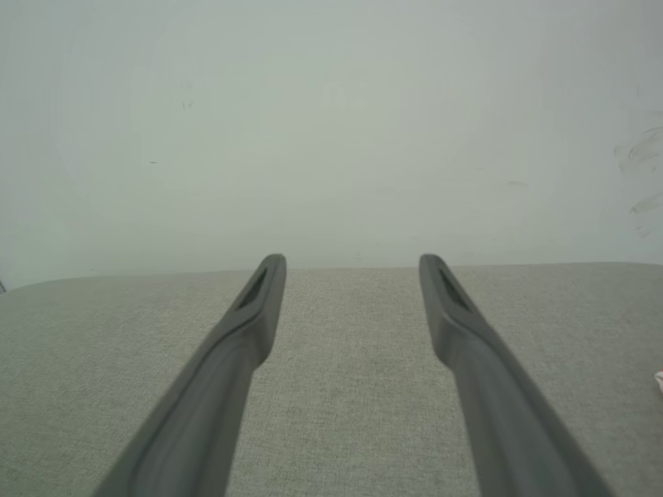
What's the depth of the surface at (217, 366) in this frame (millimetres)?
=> 68 mm.
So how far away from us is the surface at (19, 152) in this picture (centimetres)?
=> 71.5 cm.
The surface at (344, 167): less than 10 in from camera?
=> No.
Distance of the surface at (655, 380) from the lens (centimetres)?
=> 23.1 cm.
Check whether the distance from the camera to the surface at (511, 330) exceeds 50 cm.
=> No.
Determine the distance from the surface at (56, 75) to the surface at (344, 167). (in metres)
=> 0.569 m.
